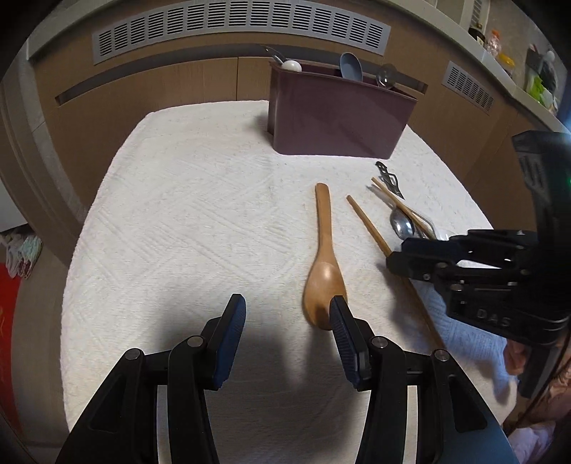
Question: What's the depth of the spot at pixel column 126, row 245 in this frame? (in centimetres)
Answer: approx. 15cm

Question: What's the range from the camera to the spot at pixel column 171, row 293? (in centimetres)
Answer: approx. 14cm

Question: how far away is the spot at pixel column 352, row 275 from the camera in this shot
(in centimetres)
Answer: approx. 16cm

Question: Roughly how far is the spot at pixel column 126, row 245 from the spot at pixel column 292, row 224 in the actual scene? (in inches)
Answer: approx. 6in

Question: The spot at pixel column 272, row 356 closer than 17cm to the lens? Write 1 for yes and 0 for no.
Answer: 1

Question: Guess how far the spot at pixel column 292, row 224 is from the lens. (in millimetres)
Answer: approx. 187mm

